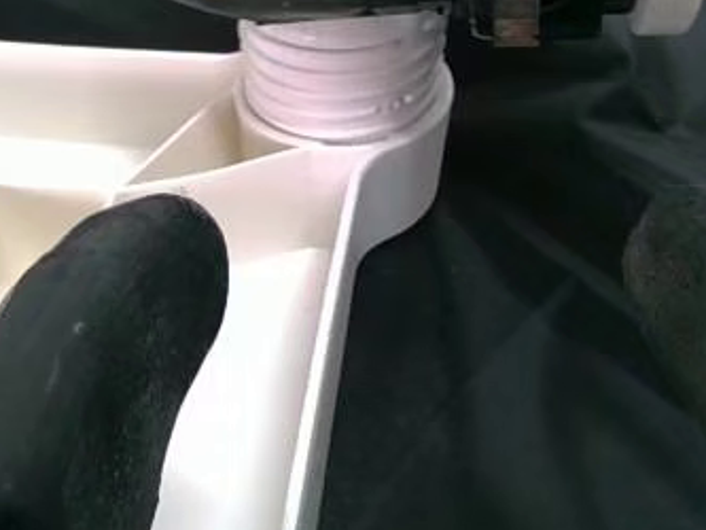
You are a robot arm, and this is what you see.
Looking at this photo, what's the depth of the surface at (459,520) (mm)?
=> ~185 mm
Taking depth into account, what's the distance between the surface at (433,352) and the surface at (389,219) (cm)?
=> ~3.4 cm
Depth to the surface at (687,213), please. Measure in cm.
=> ~8.9 cm
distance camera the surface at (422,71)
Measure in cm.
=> ~19.3 cm
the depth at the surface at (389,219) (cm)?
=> ~21.6 cm
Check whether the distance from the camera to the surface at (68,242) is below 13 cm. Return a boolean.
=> true
